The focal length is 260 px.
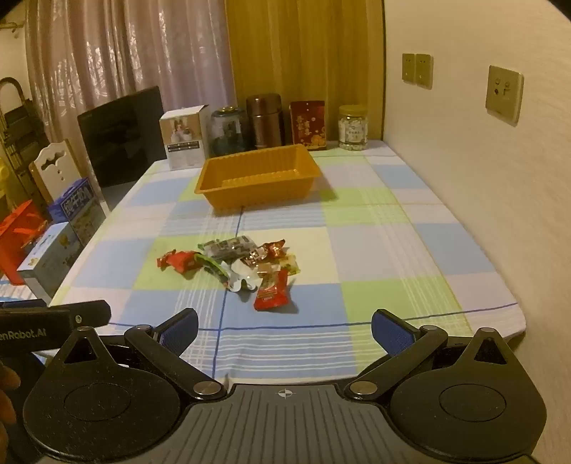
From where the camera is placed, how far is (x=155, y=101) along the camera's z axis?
1.000 meters

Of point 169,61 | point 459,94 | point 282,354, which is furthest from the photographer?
point 169,61

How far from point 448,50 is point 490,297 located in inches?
20.22

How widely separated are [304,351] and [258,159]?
544mm

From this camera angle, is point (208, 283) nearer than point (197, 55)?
Yes

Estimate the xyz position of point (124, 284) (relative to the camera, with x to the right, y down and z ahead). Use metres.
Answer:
(-0.295, 0.068, 0.426)

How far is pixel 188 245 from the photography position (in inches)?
19.96

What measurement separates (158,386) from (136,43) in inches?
79.82

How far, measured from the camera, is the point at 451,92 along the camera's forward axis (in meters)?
0.426

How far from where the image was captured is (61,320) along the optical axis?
11.3cm

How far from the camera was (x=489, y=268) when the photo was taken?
37.8 cm

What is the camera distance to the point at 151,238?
53.1 centimetres

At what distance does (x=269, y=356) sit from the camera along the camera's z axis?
0.315 m

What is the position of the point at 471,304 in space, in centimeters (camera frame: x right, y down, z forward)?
(28.8, 8.9, 33.2)

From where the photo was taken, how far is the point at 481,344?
2.58 inches

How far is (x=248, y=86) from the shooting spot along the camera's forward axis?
0.767 metres

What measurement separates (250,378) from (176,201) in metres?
0.508

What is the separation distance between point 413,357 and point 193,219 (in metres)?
0.571

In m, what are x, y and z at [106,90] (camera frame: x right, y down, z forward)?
(-1.268, -1.115, 1.342)

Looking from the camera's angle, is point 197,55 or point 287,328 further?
point 197,55

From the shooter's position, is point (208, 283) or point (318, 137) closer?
point (208, 283)

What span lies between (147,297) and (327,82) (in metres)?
0.823

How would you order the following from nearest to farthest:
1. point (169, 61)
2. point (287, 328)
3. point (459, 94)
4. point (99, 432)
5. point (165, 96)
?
point (99, 432)
point (287, 328)
point (459, 94)
point (169, 61)
point (165, 96)
